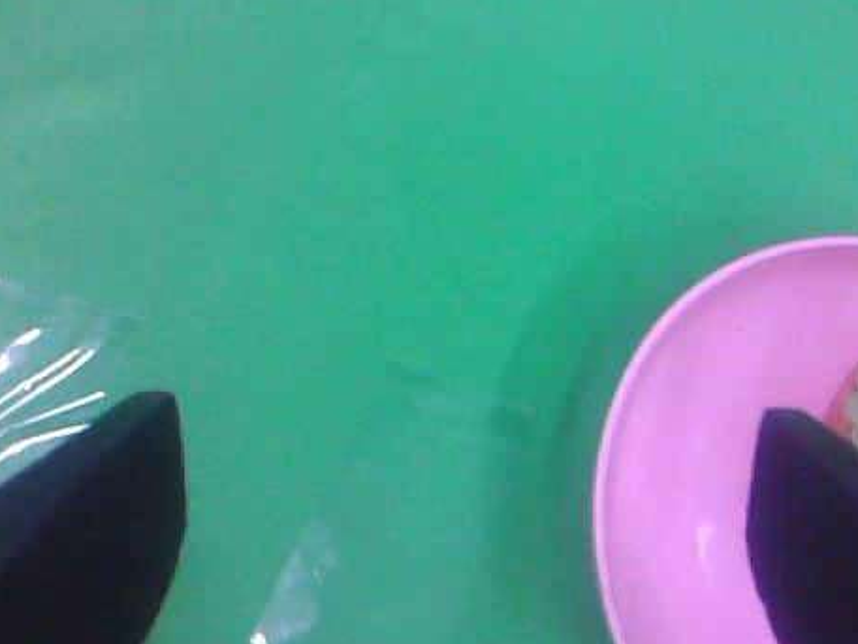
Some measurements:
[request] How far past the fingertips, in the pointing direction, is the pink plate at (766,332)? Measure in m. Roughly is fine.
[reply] Approx. 0.21 m.
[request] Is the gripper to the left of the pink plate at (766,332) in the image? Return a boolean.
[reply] true
